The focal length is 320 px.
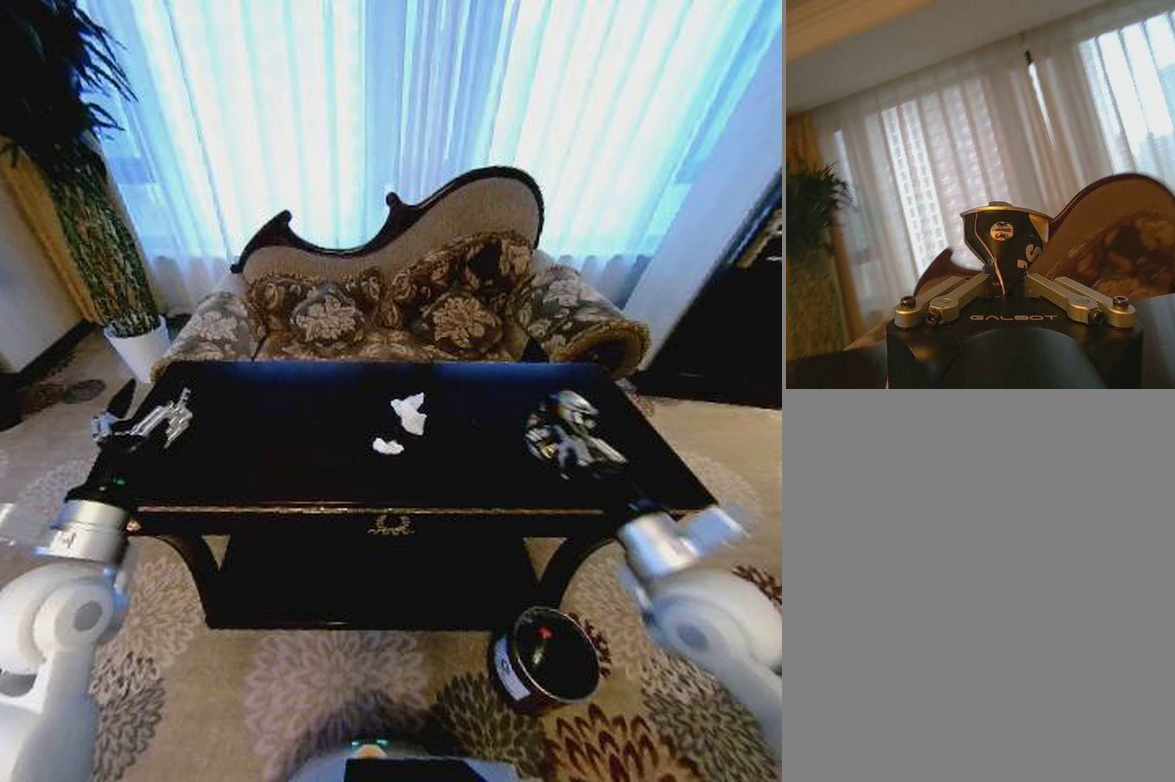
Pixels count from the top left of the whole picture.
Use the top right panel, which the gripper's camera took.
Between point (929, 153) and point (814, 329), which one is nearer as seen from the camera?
point (814, 329)

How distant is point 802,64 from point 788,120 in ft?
3.29

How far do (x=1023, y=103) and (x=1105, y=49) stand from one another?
720 millimetres

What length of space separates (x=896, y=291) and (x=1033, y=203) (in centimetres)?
138.3

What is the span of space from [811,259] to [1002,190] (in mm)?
1413

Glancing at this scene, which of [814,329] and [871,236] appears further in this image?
[871,236]

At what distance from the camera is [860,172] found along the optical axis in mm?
2812

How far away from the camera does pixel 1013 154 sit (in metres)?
2.49

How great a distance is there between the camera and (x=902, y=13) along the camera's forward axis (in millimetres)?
1750

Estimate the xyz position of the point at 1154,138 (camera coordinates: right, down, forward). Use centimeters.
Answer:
(126.2, -40.8, 225.4)

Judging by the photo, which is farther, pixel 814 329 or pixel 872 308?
pixel 872 308

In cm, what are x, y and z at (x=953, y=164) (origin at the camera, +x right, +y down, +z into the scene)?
(-21.4, -24.8, 259.8)

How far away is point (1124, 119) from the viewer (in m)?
2.31

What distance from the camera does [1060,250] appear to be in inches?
68.76

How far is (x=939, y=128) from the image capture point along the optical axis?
8.643 feet

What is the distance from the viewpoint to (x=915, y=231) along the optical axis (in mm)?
2663

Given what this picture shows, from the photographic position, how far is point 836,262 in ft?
8.81
